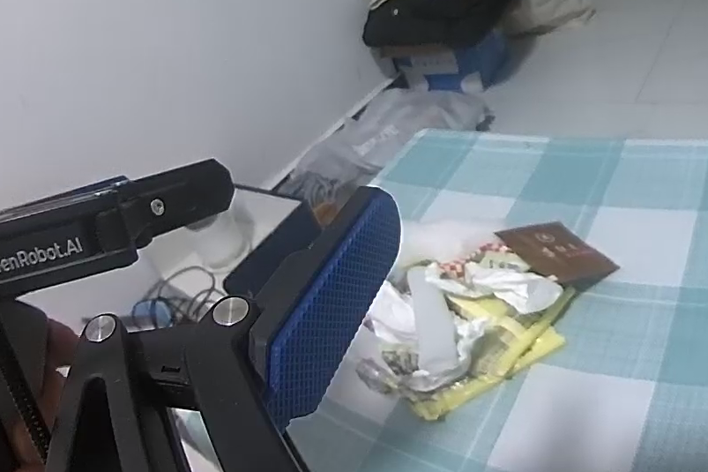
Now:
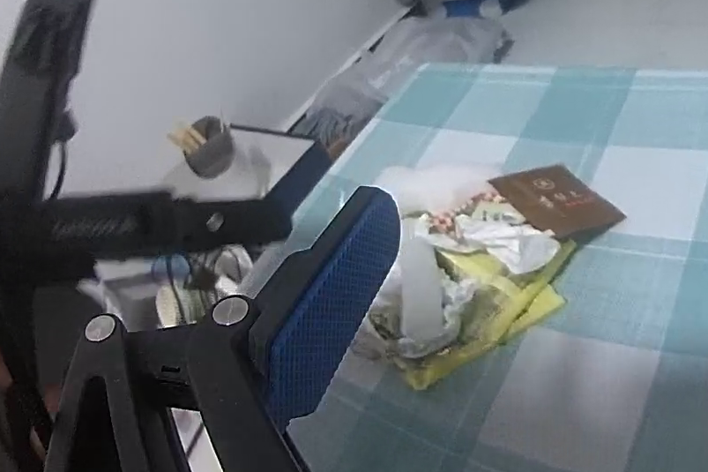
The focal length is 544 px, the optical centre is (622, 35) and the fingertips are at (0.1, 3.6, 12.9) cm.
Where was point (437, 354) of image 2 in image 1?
[449, 387]
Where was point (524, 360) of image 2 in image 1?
[529, 392]
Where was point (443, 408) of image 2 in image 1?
[453, 436]
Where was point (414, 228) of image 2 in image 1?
[424, 274]
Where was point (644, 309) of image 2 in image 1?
[639, 346]
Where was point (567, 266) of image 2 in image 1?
[567, 311]
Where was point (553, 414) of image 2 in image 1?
[558, 439]
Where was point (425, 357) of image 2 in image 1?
[436, 390]
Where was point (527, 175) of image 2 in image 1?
[529, 229]
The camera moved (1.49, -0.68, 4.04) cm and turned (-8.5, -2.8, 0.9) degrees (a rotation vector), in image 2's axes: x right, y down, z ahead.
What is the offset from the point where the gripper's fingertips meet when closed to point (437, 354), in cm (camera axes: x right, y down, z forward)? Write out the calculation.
Match in image 1: (449, 387)
Lens distortion: too large to triangulate
Depth ≈ 23.6 cm
Right of the camera ≈ -9.6 cm
Down from the camera ≈ 16.6 cm
Offset = (right, down, depth) − fingertips = (-9.6, 16.6, 23.6) − (0.1, 3.6, 12.9) = (-9.7, 13.0, 10.7) cm
Between the fingers? no
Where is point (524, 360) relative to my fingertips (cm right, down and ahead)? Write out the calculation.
Match in image 1: (529, 392)
Lens distortion: too large to triangulate
Depth ≈ 23.9 cm
Right of the camera ≈ -5.0 cm
Down from the camera ≈ 16.6 cm
Offset = (right, down, depth) − fingertips = (-5.0, 16.6, 23.9) − (0.1, 3.6, 12.9) = (-5.1, 13.0, 11.0) cm
Between the fingers? no
